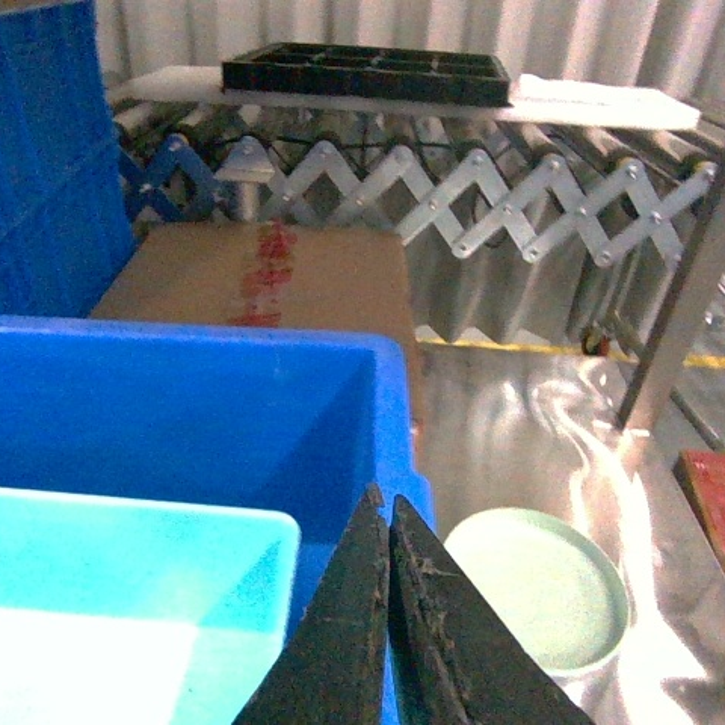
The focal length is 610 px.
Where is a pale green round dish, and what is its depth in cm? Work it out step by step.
Position in the image: (536, 589)
Edge pixels: (492, 509), (609, 659)
Apparent size = sqrt((609 - 492)**2 + (659 - 509)**2) = 190 px
True size ~ 19.6 cm
Depth = focal length * true size / apparent size = 610 * 19.6 / 190 = 62.9 cm
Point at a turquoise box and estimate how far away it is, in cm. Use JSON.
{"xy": [61, 604], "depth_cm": 39.0}
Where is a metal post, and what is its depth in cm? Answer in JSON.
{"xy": [715, 225], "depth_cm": 67.5}
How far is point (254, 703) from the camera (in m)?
0.061
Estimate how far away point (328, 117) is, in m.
1.036
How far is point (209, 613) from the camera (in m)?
0.380
